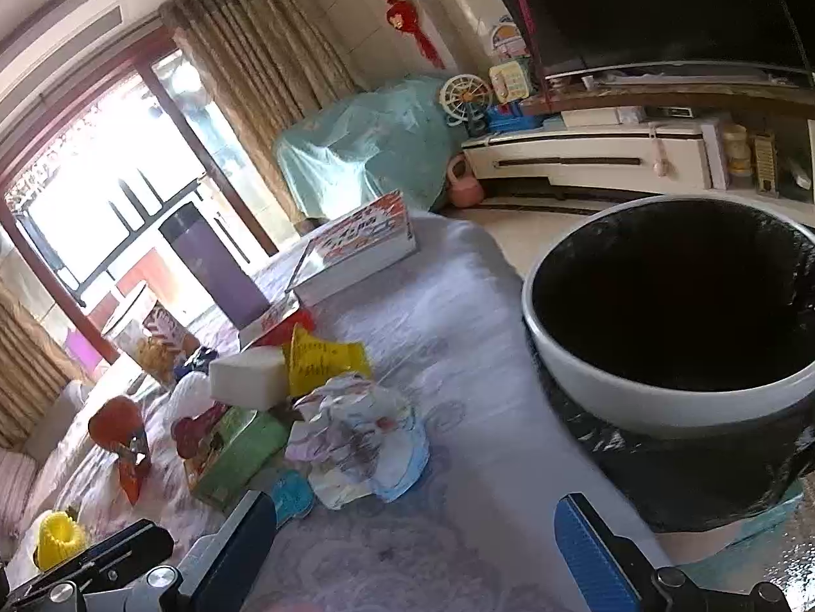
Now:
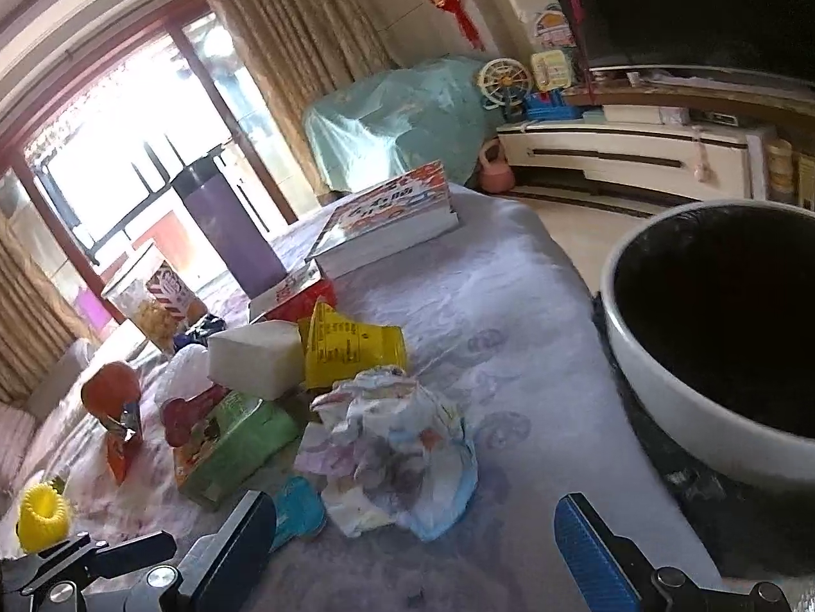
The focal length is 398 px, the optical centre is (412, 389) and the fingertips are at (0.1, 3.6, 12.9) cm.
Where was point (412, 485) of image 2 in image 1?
[370, 456]
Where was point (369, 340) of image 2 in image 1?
[338, 355]
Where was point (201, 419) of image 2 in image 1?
[207, 434]
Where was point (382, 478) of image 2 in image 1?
[348, 452]
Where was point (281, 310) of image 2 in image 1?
[267, 338]
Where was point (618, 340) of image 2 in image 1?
[535, 337]
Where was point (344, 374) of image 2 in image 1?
[319, 382]
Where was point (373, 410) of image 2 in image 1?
[338, 403]
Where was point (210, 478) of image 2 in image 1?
[216, 482]
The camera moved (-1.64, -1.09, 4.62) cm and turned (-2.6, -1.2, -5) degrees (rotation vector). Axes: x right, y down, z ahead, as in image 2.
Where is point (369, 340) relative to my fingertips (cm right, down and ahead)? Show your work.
Same point in image 1: (338, 355)
Lens distortion: small
With the camera's turn undone = (338, 355) rotated by (2.6, 1.2, 5) degrees = (350, 331)
Parallax in x = 350 − 369 = -19 px
Pixels from centre = 350 − 412 = -62 px
Depth = (focal length × move right − pixels from centre × move ahead) ÷ parallax = (398 × (-1.64) − (-62) × 4.62) ÷ (-19) = (-652.72 − (-286.44)) ÷ (-19) = -366.28 ÷ (-19) = 19.3 cm
Right of the camera = (x − centre x) × depth ÷ focal length = (369 − 412) × 19.3 ÷ 398 = -2.1 cm
Down from the camera = (y − centre y) × depth ÷ focal length = (340 − 389) × 19.3 ÷ 398 = -2.4 cm
From the fingertips = (right, down, depth) − fingertips = (-2.1, -2.4, 19.3) − (0.1, 3.6, 12.9) = (-2.2, -6.0, 6.4) cm
Between the fingers? no
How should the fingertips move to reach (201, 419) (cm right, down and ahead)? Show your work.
Same point in image 1: (207, 434)
Lens distortion: large, but it has little effect on this depth
With the camera's turn undone = (207, 434) rotated by (2.6, 1.2, 5) degrees = (216, 398)
Parallax in y = 398 − 419 = -21 px
Pixels from centre = 398 − 389 = 9 px
Depth = (focal length × move down − pixels from centre × move ahead) ÷ parallax = (398 × (-1.09) − 9 × 4.62) ÷ (-21) = (-433.82 − 41.58) ÷ (-21) = -475.4 ÷ (-21) = 22.6 cm
Right of the camera ≈ -13.3 cm
Down from the camera ≈ 1.9 cm
From the fingertips = (right, down, depth) − fingertips = (-13.3, 1.9, 22.6) − (0.1, 3.6, 12.9) = (-13.4, -1.7, 9.7) cm
Between the fingers? no
